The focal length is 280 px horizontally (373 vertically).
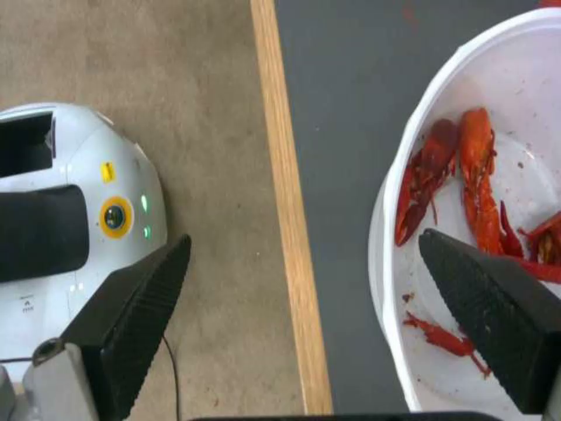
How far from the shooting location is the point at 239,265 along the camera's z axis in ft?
3.263

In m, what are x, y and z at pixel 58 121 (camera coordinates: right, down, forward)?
(-0.608, -0.184, 0.765)

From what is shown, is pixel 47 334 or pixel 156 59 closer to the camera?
pixel 47 334

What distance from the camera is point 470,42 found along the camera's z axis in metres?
0.168

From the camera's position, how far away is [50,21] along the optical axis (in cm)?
102.4

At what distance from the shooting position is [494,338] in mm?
85

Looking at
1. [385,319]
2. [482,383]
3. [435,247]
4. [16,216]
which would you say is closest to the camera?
[435,247]

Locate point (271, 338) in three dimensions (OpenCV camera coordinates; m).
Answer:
(-0.036, 0.331, 0.985)

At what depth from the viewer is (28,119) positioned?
0.799m

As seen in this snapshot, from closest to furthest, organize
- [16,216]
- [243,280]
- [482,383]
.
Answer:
[482,383]
[16,216]
[243,280]

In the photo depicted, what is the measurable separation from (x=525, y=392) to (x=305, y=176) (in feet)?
0.634

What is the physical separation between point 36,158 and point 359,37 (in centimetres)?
100.2

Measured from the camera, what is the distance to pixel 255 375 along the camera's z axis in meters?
0.980

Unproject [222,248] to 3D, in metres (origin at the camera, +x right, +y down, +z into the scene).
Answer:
(-0.206, 0.098, 0.997)

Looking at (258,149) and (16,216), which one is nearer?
(16,216)

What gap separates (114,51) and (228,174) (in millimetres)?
537

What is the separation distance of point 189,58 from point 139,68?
0.183 metres

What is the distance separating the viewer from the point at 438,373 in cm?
24.1

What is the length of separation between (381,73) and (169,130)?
90.6cm

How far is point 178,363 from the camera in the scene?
3.205 ft

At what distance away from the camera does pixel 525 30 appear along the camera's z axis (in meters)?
0.174

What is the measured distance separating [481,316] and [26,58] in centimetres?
142.5

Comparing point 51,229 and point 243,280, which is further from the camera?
point 243,280
